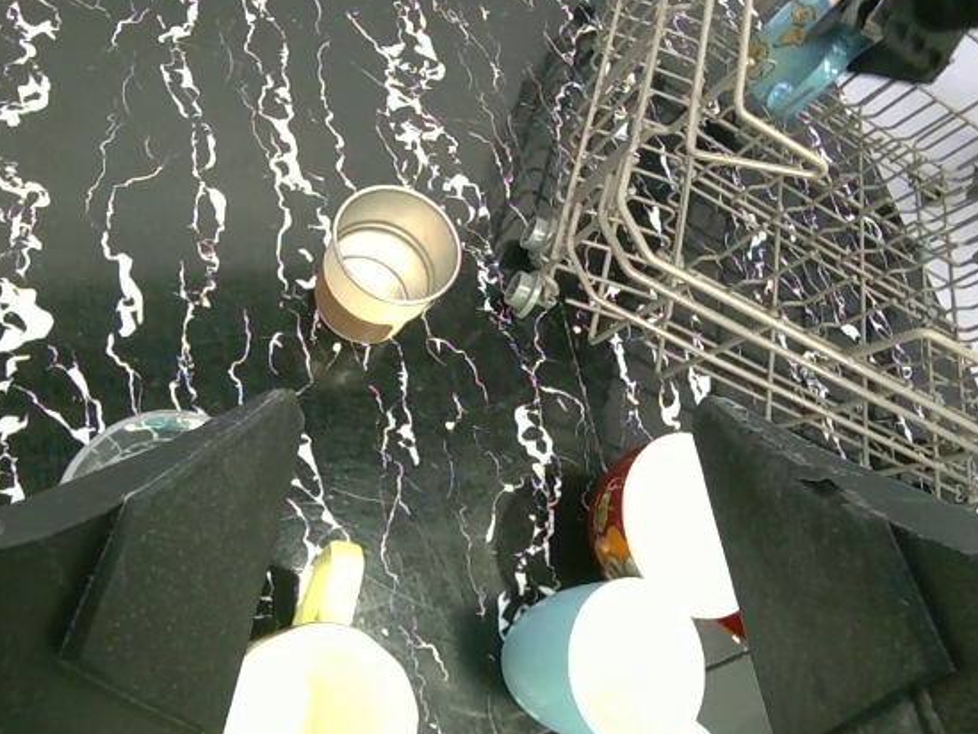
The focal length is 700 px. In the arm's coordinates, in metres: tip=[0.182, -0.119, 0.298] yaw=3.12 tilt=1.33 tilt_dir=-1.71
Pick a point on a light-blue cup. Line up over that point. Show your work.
Light-blue cup: pixel (620, 668)
Spot straight below the gripper: (278, 561)
Offset right in the image ≈ 0.172 m
Offset up in the image ≈ -0.053 m
Image right, in the arm's axes = (cos(yaw), sin(yaw)) = (cos(3.12), sin(3.12)) = (-1.000, 0.022)
Image up, in the arm's axes = (-sin(yaw), cos(yaw)) = (-0.022, -1.000)
Move = offset right × image right + offset up × image up = 0.172 × (-1.000, 0.022) + (-0.053) × (-0.022, -1.000) = (-0.171, 0.057) m
Goal = tip + move = (0.182, -0.119) + (-0.171, 0.057) = (0.011, -0.062) m
Length of the move = √((-0.171)² + 0.057²) = 0.180 m
Lined up before moving (within 0.02 m)? 0.180 ≥ 0.02, so no
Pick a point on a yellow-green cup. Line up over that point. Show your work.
Yellow-green cup: pixel (317, 704)
Spot straight below the gripper: (278, 561)
Offset right in the image ≈ 0.007 m
Offset up in the image ≈ -0.066 m
Image right, in the arm's axes = (cos(yaw), sin(yaw)) = (cos(3.12), sin(3.12)) = (-1.000, 0.022)
Image up, in the arm's axes = (-sin(yaw), cos(yaw)) = (-0.022, -1.000)
Move = offset right × image right + offset up × image up = 0.007 × (-1.000, 0.022) + (-0.066) × (-0.022, -1.000) = (-0.006, 0.066) m
Goal = tip + move = (0.182, -0.119) + (-0.006, 0.066) = (0.176, -0.053) m
Length of the move = √((-0.006)² + 0.066²) = 0.066 m
Lined up before moving (within 0.02 m)? 0.066 ≥ 0.02, so no
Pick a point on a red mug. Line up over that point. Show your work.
Red mug: pixel (674, 510)
Spot straight below the gripper: (278, 561)
Offset right in the image ≈ 0.218 m
Offset up in the image ≈ 0.035 m
Image right, in the arm's axes = (cos(yaw), sin(yaw)) = (cos(3.12), sin(3.12)) = (-1.000, 0.022)
Image up, in the arm's axes = (-sin(yaw), cos(yaw)) = (-0.022, -1.000)
Move = offset right × image right + offset up × image up = 0.218 × (-1.000, 0.022) + 0.035 × (-0.022, -1.000) = (-0.219, -0.030) m
Goal = tip + move = (0.182, -0.119) + (-0.219, -0.030) = (-0.037, -0.149) m
Length of the move = √((-0.219)² + (-0.030)²) = 0.221 m
Lined up before moving (within 0.02 m)? 0.221 ≥ 0.02, so no
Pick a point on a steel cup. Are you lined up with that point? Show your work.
Steel cup: pixel (391, 262)
Spot straight below the gripper: (278, 561)
Offset right in the image ≈ 0.041 m
Offset up in the image ≈ 0.190 m
Image right, in the arm's axes = (cos(yaw), sin(yaw)) = (cos(3.12), sin(3.12)) = (-1.000, 0.022)
Image up, in the arm's axes = (-sin(yaw), cos(yaw)) = (-0.022, -1.000)
Move = offset right × image right + offset up × image up = 0.041 × (-1.000, 0.022) + 0.190 × (-0.022, -1.000) = (-0.045, -0.189) m
Goal = tip + move = (0.182, -0.119) + (-0.045, -0.189) = (0.137, -0.308) m
Length of the move = √((-0.045)² + (-0.189)²) = 0.194 m
Lined up (within 0.02 m)? 0.194 ≥ 0.02, so no
